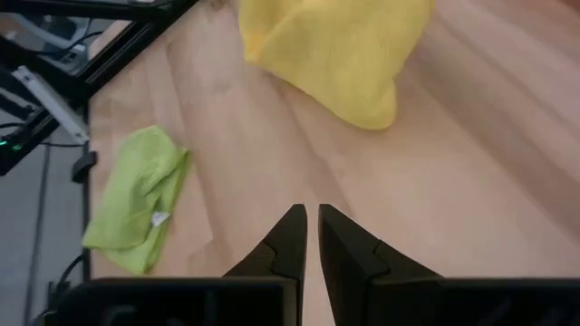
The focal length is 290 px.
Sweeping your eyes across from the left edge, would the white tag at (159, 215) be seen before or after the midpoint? Before
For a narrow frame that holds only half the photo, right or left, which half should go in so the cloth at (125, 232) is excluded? Right
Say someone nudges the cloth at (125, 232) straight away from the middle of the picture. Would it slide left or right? Left
